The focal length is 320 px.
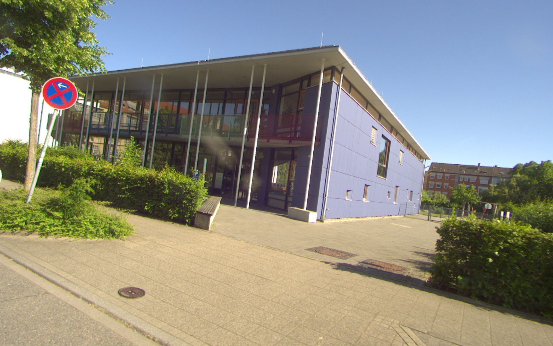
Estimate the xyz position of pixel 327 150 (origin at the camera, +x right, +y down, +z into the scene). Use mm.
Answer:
(2258, -975, 14087)

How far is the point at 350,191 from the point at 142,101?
55.6ft

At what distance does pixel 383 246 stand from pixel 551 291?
16.4 feet

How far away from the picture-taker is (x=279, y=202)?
55.7ft

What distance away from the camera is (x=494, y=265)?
467 centimetres

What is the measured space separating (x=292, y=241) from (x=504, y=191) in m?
56.5

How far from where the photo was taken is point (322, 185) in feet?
46.0

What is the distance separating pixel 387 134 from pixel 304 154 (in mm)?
9907

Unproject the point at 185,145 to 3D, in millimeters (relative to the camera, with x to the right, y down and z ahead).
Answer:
(-6210, -1775, 21947)

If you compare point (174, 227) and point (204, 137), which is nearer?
point (174, 227)

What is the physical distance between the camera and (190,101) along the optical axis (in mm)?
21973

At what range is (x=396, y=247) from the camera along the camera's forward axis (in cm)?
961

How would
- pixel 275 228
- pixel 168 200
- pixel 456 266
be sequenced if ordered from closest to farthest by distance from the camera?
pixel 456 266 → pixel 168 200 → pixel 275 228

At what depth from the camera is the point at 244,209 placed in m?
15.0

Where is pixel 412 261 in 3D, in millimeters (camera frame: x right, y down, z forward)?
(3381, 2106, 7654)

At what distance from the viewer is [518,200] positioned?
160 ft

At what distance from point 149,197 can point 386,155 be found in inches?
743

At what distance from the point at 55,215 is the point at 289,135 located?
10.6 meters

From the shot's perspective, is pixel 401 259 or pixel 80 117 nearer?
pixel 401 259

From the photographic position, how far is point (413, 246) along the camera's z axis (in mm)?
10544

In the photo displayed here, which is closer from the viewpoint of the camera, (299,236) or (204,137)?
(299,236)

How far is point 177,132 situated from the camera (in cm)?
1939

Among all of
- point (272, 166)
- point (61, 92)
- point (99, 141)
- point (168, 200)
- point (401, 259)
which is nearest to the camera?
point (61, 92)
